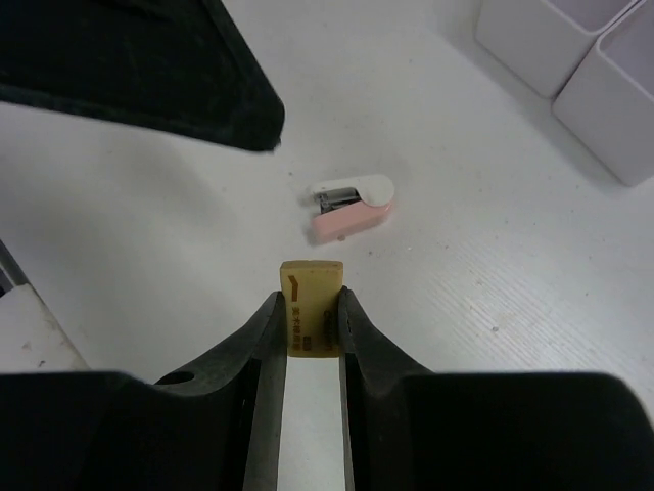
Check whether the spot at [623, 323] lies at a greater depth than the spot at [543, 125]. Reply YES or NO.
NO
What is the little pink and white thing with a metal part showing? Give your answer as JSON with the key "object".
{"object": "mini stapler"}
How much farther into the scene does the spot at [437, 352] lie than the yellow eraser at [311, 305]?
16.1 centimeters
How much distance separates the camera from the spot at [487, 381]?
3.3 centimeters
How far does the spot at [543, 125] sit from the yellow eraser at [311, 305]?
29.6 centimeters
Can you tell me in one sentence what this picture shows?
A dark gripper holds a small yellow block above a whitish surface, with a little pink and white stapler, white containers and a dark object around it.
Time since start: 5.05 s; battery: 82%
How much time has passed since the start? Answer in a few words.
5.05 s
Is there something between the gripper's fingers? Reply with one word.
Yes
